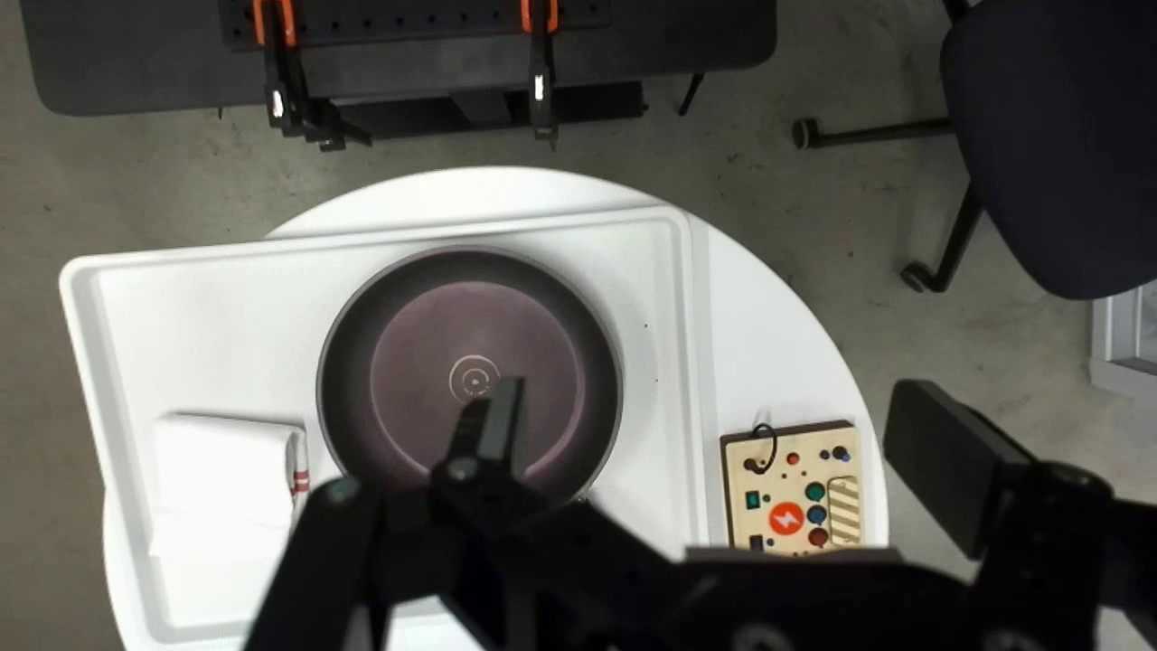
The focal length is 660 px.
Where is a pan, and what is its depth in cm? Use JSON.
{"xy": [415, 344], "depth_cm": 71.2}
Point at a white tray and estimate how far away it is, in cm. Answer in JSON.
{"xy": [208, 344], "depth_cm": 71.2}
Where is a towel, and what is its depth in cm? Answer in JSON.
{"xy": [221, 479], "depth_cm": 71.5}
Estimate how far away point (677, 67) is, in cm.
56.6
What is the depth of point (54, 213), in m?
1.350
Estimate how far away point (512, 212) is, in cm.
69.9
